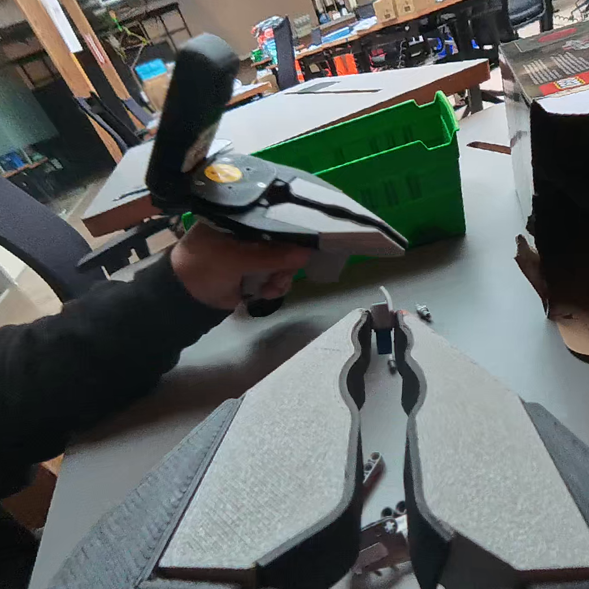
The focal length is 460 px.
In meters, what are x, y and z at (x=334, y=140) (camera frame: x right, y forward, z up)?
(0.062, 0.626, 0.195)

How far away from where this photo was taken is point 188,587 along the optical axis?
6.1 cm

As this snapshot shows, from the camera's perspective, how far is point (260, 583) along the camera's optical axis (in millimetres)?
60

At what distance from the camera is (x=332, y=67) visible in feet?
16.86

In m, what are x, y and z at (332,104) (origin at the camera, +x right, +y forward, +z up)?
(0.100, 1.033, 0.393)

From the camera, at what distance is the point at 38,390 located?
416 millimetres

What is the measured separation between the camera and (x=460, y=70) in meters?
0.85

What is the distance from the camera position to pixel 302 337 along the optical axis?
414 millimetres

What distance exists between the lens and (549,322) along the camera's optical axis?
29.2cm

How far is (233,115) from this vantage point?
156.1 centimetres

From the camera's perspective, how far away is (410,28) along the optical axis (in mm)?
3189

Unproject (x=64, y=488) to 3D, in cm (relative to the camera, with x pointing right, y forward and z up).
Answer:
(-16.4, 36.4, -14.8)
